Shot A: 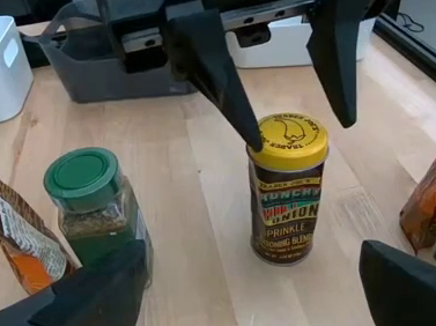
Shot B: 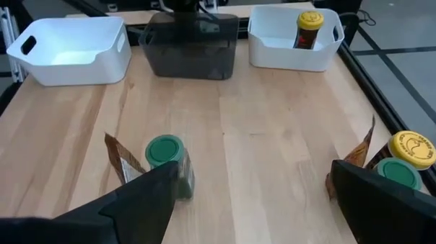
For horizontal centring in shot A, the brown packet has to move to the left.
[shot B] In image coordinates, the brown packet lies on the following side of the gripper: right.
